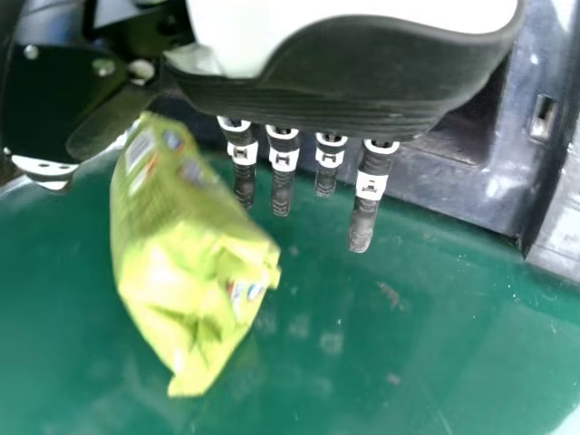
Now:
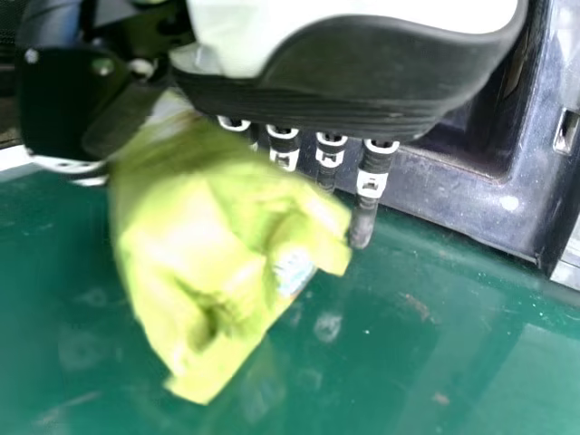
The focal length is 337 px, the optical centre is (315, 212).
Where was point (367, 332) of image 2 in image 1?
[341, 318]
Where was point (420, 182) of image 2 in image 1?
[403, 171]
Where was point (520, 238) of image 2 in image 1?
[501, 220]
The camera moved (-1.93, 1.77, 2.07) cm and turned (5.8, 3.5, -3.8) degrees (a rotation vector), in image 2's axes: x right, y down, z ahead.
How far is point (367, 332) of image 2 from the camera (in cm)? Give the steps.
Match in image 1: (341, 318)
Lens distortion: small
Without the rotation = (341, 318) rotated by (-5.8, -3.5, 3.8) degrees = (312, 357)
Shift in x = 312 - 367 = -55 px
Pixels from centre = 312 - 315 = -3 px
Depth = (focal length * move right - pixels from centre * move ahead) / shift = (337 * (-1.93) - (-3) * 2.07) / (-55) = (-650.41 - (-6.21)) / (-55) = -644.2 / (-55) = 11.7 cm
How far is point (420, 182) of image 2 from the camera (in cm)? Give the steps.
Match in image 1: (403, 171)
Lens distortion: small
Without the rotation = (403, 171) rotated by (-5.8, -3.5, 3.8) degrees = (382, 211)
Shift in x = 382 - 420 = -38 px
Pixels from centre = 382 - 315 = 67 px
Depth = (focal length * move right - pixels from centre * move ahead) / shift = (337 * (-1.93) - 67 * 2.07) / (-38) = (-650.41 - 138.69) / (-38) = -789.1 / (-38) = 20.8 cm
